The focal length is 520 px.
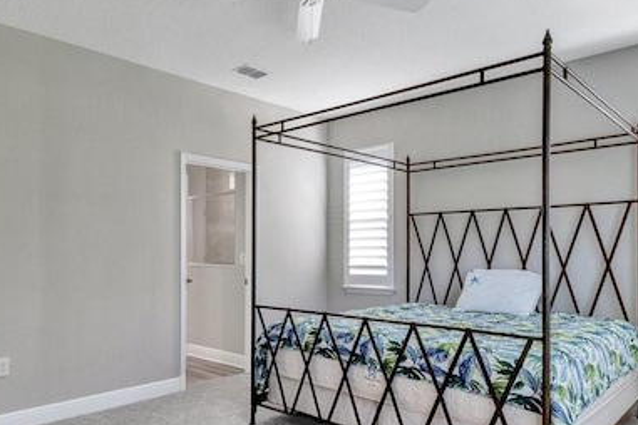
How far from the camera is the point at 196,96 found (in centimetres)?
457

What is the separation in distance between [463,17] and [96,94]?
103 inches

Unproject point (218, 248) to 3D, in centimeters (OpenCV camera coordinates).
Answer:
(-112, 41, 565)

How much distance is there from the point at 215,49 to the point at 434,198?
2.42 m

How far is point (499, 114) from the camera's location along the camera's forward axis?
186 inches

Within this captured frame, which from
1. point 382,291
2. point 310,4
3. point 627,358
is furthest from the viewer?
point 382,291

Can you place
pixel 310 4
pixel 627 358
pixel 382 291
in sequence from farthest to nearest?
pixel 382 291, pixel 627 358, pixel 310 4

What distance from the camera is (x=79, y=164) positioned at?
3703 millimetres

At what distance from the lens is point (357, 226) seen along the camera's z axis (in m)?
5.59

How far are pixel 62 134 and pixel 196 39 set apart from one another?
3.85ft

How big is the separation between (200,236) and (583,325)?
3945 millimetres

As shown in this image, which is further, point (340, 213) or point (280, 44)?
point (340, 213)

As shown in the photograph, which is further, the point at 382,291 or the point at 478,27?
the point at 382,291

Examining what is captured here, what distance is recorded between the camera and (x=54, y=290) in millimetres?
3496

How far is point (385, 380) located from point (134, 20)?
2.74 m

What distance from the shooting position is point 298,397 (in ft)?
10.8

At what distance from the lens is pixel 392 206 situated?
5.32m

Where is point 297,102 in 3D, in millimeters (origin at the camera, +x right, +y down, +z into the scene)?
(-242, -1104, 5403)

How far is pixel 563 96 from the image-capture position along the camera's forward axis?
14.3ft

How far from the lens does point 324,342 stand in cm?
320

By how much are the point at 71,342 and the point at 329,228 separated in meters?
3.09

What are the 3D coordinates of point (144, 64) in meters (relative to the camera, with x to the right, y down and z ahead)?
(-1.40, -1.18, 4.15)
